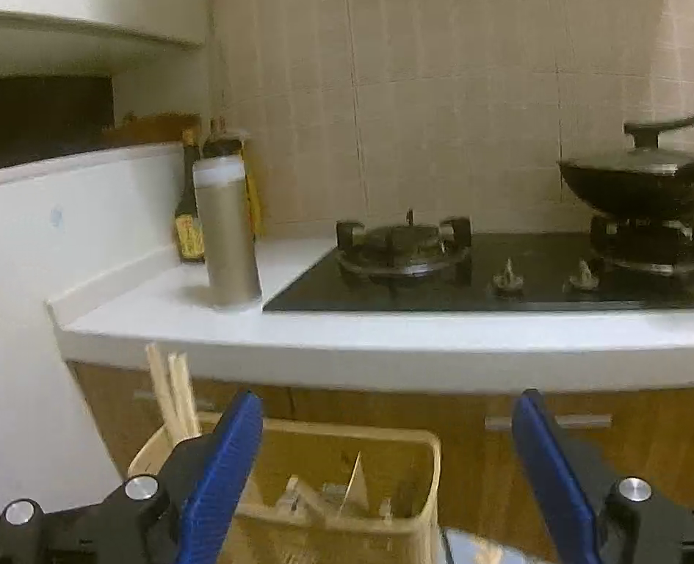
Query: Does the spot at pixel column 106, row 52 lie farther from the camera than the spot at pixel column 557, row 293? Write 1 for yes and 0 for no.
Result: 1
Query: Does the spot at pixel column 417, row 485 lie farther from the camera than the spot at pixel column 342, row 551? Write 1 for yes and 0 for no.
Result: 1
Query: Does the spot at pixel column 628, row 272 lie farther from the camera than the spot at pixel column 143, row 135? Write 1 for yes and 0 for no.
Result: 0
